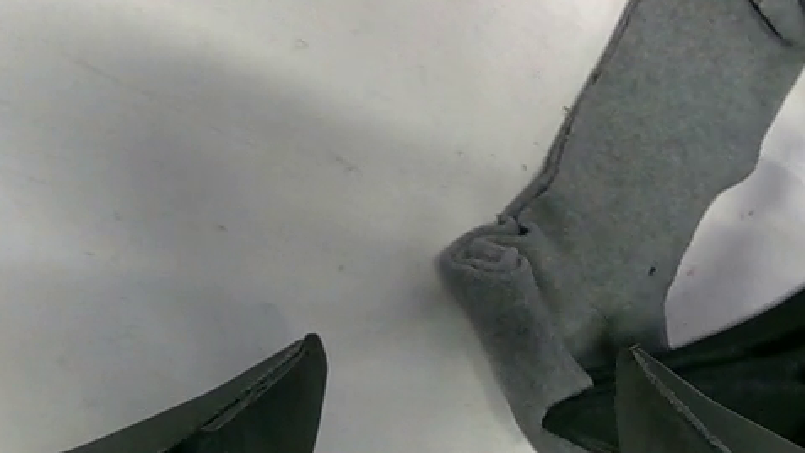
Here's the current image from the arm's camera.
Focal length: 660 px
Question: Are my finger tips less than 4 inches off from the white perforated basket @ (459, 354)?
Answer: Not found.

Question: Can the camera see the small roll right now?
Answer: Yep.

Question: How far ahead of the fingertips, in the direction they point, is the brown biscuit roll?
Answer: Can't see any brown biscuit roll.

